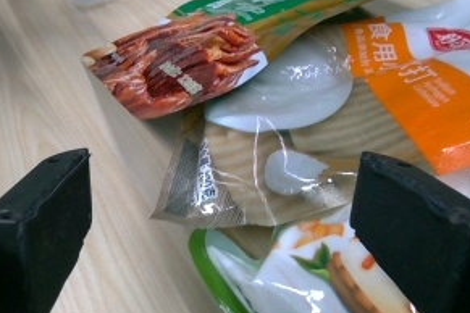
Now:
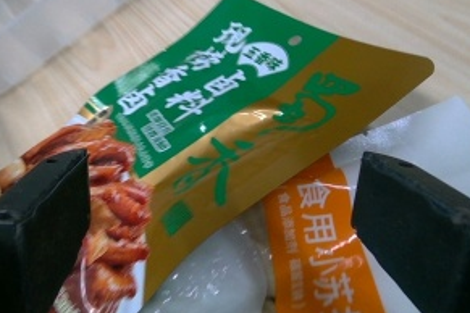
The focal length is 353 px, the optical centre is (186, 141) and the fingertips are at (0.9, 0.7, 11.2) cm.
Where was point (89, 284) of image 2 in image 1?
[212, 71]
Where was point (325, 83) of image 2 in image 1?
out of view
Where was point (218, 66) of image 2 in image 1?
out of view
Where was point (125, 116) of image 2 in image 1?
[215, 9]
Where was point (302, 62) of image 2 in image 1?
out of view
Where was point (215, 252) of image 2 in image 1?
[309, 60]
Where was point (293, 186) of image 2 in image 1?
[365, 24]
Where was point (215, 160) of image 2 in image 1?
[300, 18]
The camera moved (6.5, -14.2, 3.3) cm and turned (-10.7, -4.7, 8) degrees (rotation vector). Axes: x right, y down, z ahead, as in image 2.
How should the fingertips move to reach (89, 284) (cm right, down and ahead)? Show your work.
Same point in image 1: (212, 71)
Lens distortion: small
Corrected for the turn = (212, 71) rotated by (10.7, 4.7, -8) degrees = (228, -7)
Parallax in y = -7 - 284 = -291 px
Pixels from centre = -7 - 141 = -148 px
Depth = (focal length * move down - pixels from centre * move ahead) / parallax = (353 * (-14.2) - (-148) * 3.3) / (-291) = (-5012.6 - (-488.4)) / (-291) = -4524.2 / (-291) = 15.5 cm
Right of the camera = (x - centre x) * depth / focal length = (89 - 186) * 15.5 / 353 = -4.3 cm
Down from the camera = (y - centre y) * depth / focal length = (284 - 141) * 15.5 / 353 = 6.3 cm
From the fingertips = (right, down, depth) - fingertips = (-4.3, 6.3, 15.5) - (0.9, 0.7, 11.2) = (-5.2, 5.6, 4.3) cm
Between the fingers? no
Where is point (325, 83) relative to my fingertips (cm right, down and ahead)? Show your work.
Same point in image 1: out of view, so can't triangulate
Depth ~ 17.3 cm
Right of the camera = (x - centre x) * depth / focal length = (325 - 186) * 17.3 / 353 = 6.8 cm
Down from the camera = (y - centre y) * depth / focal length = (83 - 141) * 17.3 / 353 = -2.8 cm
From the fingertips = (right, down, depth) - fingertips = (6.8, -2.8, 17.3) - (0.9, 0.7, 11.2) = (5.9, -3.5, 6.1) cm
Between the fingers? no
